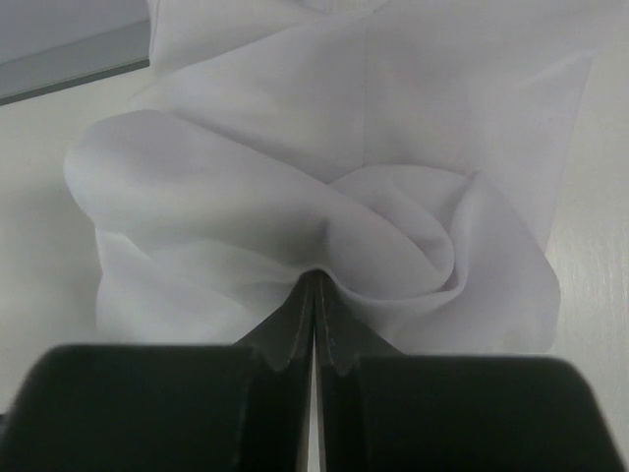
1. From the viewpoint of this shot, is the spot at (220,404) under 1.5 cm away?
no
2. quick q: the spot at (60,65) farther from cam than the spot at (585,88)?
yes
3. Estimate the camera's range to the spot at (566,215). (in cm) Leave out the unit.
18.3
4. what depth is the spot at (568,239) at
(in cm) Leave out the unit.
18.4
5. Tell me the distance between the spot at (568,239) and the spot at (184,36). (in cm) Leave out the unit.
21.5
